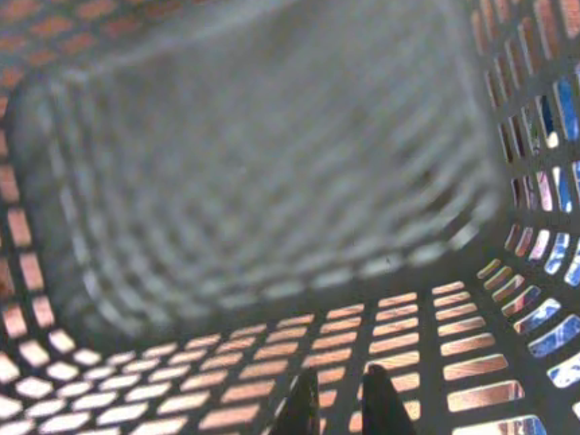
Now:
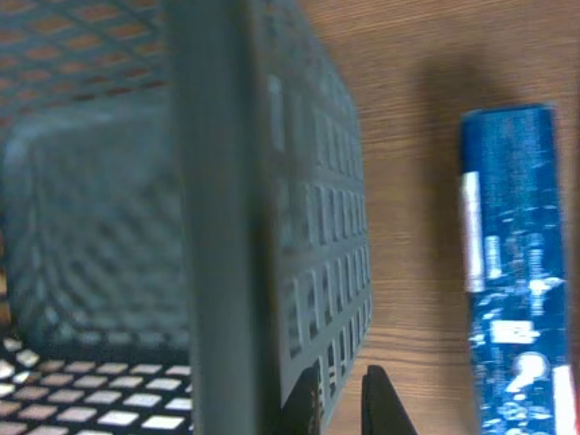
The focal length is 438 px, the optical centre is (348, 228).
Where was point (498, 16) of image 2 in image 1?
out of view
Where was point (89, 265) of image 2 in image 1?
[77, 204]
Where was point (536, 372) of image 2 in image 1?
out of view
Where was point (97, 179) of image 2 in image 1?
[96, 104]
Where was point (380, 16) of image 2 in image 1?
out of view
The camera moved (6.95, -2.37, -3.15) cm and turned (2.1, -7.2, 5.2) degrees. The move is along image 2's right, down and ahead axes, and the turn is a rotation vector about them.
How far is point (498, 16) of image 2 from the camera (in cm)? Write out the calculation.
In image 1: out of view, so can't triangulate
Estimated depth ≈ 32.5 cm
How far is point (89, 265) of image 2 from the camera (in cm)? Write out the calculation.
In image 1: (77, 204)
Lens distortion: small
Corrected for the turn = (77, 204) rotated by (-2.1, 7.2, -5.2) degrees = (148, 242)
Disparity in x = 148 − 89 = 59 px
Pixels from centre = 148 − 348 = -200 px
Depth = (focal length × move right − pixels from centre × move ahead) / disparity = (438 × 6.95 − (-200) × (-3.15)) / 59 = (3044.1 − 630) / 59 = 2414.1 / 59 = 40.9 cm
